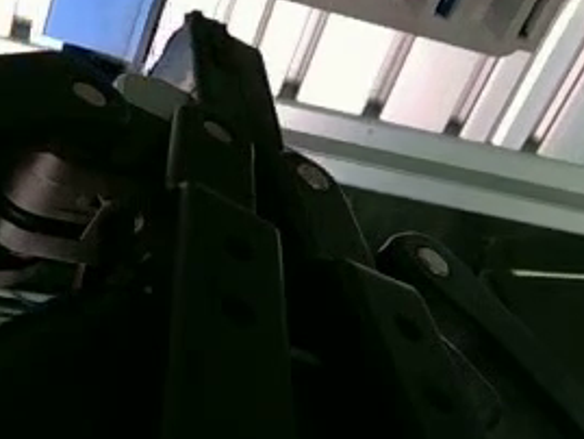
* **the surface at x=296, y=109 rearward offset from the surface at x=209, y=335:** 12.0 inches
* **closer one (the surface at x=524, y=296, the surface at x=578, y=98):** the surface at x=578, y=98
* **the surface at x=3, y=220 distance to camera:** 4.2 inches
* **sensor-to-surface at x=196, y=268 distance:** 3.4 inches
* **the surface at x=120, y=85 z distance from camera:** 5.4 inches
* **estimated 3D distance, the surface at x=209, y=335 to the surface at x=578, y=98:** 13.9 inches
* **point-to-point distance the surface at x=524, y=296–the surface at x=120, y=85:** 54.7 inches
